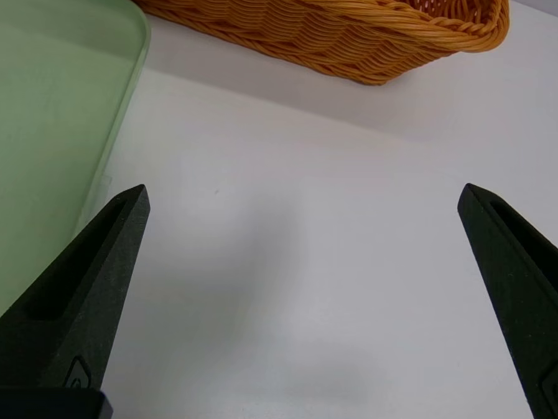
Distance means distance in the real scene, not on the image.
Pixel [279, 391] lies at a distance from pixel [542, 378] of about 0.16 meters.
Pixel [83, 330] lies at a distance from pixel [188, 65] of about 0.24 meters.
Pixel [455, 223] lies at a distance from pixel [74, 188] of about 0.25 meters.
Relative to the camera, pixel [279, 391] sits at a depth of 0.22 meters.
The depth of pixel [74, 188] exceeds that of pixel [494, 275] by 0.13 meters.
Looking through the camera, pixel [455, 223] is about 0.29 meters away.
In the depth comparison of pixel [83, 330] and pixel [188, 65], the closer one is pixel [83, 330].
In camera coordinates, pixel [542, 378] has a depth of 0.08 meters.
